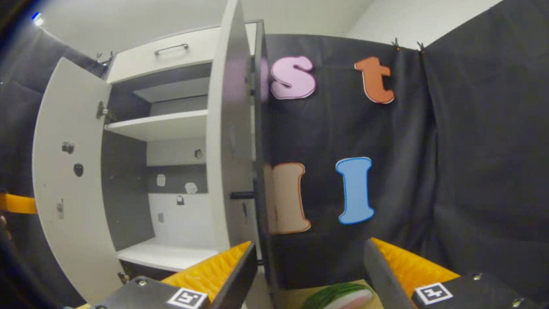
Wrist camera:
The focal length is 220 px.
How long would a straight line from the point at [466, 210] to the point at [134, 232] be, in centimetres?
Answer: approx. 128.2 centimetres
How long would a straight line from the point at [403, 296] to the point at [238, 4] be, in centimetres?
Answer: approx. 41.2 centimetres
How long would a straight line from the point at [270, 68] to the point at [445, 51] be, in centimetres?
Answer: approx. 88.2 centimetres
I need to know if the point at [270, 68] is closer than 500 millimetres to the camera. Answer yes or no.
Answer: no
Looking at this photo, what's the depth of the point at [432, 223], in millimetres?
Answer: approx. 745 millimetres
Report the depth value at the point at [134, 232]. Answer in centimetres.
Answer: approx. 59.0 centimetres
